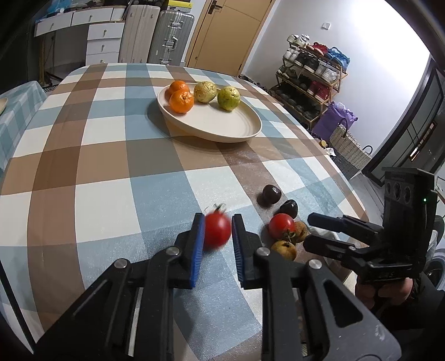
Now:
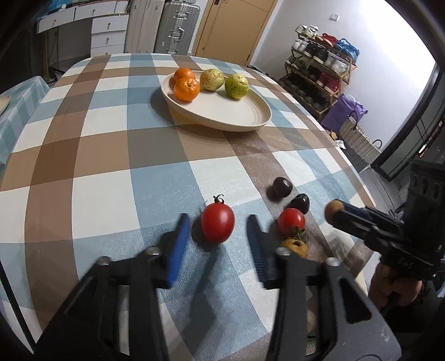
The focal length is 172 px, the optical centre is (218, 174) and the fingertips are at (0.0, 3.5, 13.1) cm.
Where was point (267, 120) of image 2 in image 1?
[258, 131]
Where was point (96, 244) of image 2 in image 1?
[101, 247]
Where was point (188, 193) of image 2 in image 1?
[185, 200]
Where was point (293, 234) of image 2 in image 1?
[284, 236]
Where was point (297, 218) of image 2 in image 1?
[287, 223]
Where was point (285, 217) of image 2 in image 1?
[275, 221]
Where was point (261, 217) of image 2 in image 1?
[253, 222]
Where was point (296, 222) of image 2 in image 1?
[287, 226]
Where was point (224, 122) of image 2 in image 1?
[216, 134]
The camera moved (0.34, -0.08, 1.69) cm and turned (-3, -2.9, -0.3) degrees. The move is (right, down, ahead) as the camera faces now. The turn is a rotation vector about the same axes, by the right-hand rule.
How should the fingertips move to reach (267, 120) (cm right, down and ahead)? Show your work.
Match in image 1: (258, 131)
Lens distortion: small
Without the rotation = (258, 131) rotated by (3, 2.9, 0.3) degrees = (268, 121)
Parallax in x = 268 - 267 = 1 px, too small to triangulate
Depth ~ 28.9 cm
Right of the camera ~ 9.0 cm
Down from the camera ~ -9.7 cm
From the fingertips = (right, down, depth) - fingertips = (9.0, -9.7, 28.9) - (0.0, 3.5, 13.1) = (9.0, -13.2, 15.8) cm
Between the fingers? no
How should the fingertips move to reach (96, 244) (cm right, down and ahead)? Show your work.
Match in image 1: (101, 247)
Lens distortion: too large to triangulate
Depth ~ 11.8 cm
Right of the camera ~ -11.1 cm
Down from the camera ~ 6.5 cm
From the fingertips = (right, down, depth) - fingertips = (-11.1, 6.5, 11.8) - (0.0, 3.5, 13.1) = (-11.1, 3.0, -1.3) cm
Between the fingers? no
